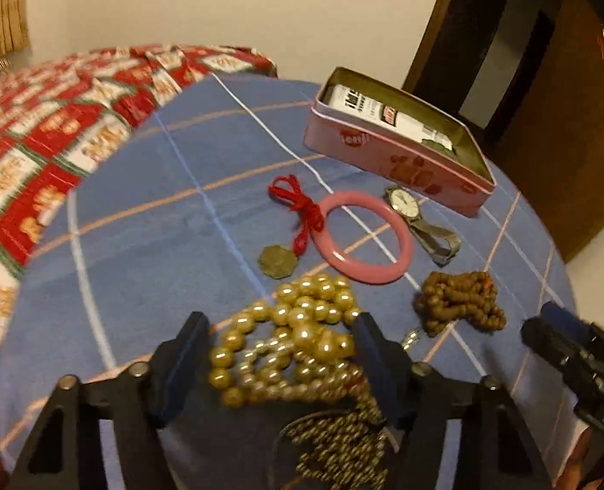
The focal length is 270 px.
Input: Which is nearest the camera out of the watch seen at x=405, y=205 and the bronze medal seen at x=278, y=260? Answer in a sentence.
Output: In this photo, of the watch seen at x=405, y=205 and the bronze medal seen at x=278, y=260, the one closer to the camera is the bronze medal.
Input: Order point x=340, y=406 and the open pink tin seen at x=398, y=162 by distance to the camera: which is closest? Answer in a sentence.
Output: Comparing how far point x=340, y=406 and the open pink tin seen at x=398, y=162 are from the camera, the nearer is point x=340, y=406.
Input: Give me the range from the camera to point x=237, y=95. Answer in a sentence.
Output: From where the picture was taken, point x=237, y=95 is about 10 in away.
Input: closer to camera: point x=394, y=201 or point x=465, y=122? Answer in a sentence.
Output: Of the two, point x=394, y=201 and point x=465, y=122, the one nearest the camera is point x=394, y=201.
